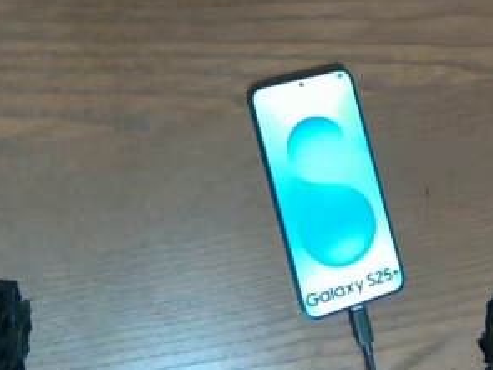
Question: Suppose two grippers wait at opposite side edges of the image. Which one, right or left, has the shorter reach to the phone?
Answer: right

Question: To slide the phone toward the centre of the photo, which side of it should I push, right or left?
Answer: right

